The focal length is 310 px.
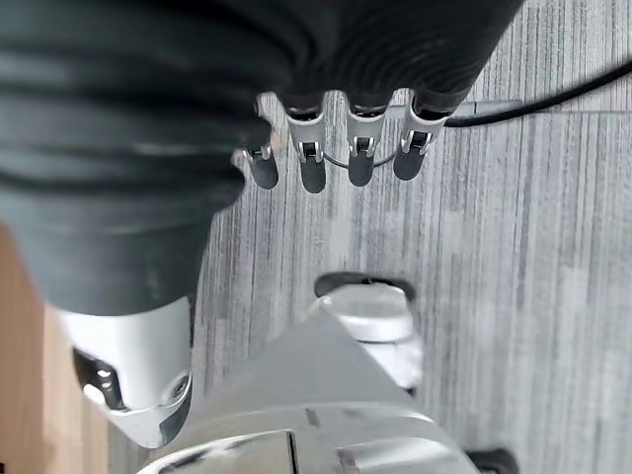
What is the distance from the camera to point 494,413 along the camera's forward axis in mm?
534

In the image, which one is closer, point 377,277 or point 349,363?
point 349,363

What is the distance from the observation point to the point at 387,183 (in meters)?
0.58

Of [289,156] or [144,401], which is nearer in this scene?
[144,401]

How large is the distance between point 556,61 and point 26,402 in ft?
4.24

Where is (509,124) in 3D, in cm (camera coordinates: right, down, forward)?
(36.1, -22.0, 53.6)

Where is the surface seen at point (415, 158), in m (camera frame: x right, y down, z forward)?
(0.062, -0.050, 0.167)

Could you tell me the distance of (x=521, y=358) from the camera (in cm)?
51.8

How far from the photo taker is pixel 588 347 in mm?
490

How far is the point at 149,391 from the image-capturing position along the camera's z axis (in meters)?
0.07

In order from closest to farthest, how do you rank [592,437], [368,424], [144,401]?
[144,401] → [368,424] → [592,437]

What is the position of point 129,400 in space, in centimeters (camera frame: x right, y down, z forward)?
(-3.8, 3.4, 7.1)

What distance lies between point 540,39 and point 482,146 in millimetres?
205

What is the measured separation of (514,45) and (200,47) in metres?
0.71

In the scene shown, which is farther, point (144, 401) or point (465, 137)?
point (465, 137)

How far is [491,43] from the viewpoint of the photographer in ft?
0.21

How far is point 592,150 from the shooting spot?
503mm

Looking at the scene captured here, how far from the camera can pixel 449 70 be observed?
0.208ft

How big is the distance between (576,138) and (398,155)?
541 millimetres

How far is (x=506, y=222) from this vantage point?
53.1 centimetres

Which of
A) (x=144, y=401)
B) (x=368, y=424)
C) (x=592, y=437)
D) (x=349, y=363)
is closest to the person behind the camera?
(x=144, y=401)

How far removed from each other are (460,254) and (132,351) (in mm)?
580

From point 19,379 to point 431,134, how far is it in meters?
1.00
